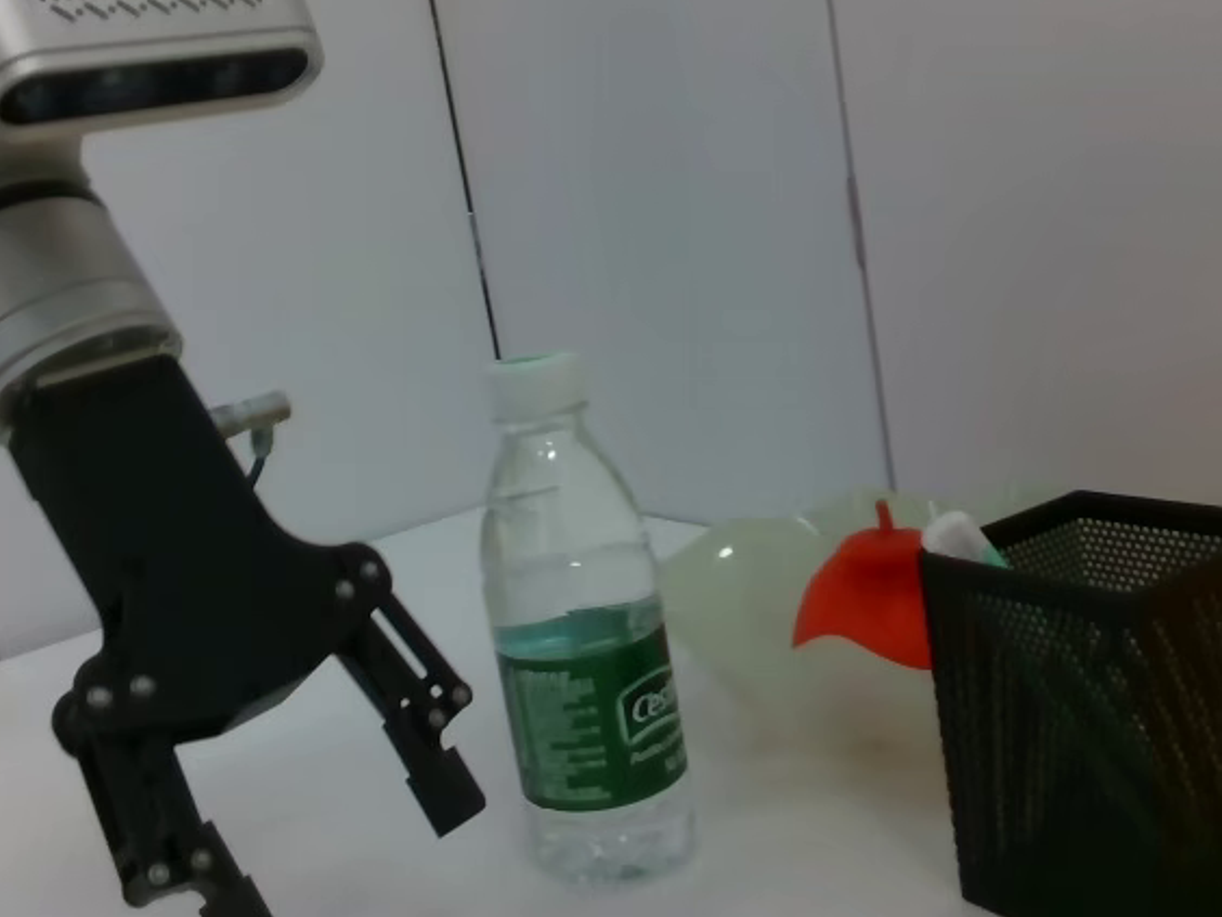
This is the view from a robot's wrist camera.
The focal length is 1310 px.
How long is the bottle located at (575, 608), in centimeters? Around 17.7 cm long.
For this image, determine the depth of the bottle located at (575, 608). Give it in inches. Maybe 16.7 in.
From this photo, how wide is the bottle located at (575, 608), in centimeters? That'd be about 5.6 cm.
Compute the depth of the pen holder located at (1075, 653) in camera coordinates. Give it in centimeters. It's 33.9 cm away.
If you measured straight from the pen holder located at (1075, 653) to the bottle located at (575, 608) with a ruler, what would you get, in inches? approx 6.0 in
